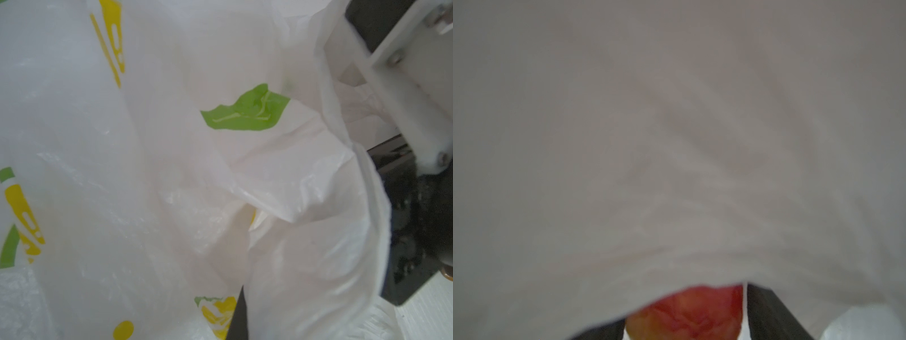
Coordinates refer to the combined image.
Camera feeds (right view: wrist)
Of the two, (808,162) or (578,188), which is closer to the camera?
(808,162)

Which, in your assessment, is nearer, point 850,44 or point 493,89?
point 850,44

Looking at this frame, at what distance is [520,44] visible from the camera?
0.500ft

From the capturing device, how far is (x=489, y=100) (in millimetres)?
158

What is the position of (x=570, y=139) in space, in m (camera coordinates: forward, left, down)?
(0.142, 0.083, -0.021)

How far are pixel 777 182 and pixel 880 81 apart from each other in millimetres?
68

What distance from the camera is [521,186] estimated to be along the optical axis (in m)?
0.150

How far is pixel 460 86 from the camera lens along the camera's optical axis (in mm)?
162

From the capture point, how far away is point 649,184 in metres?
0.137

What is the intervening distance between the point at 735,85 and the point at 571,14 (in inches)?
5.27

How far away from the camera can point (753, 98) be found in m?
0.115

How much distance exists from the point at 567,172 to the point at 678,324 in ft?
0.401

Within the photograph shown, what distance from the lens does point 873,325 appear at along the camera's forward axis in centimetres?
10.3

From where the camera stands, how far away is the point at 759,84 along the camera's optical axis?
0.114m

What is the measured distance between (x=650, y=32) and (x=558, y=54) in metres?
0.076

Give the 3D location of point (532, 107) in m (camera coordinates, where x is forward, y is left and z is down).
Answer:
(0.150, 0.120, -0.048)
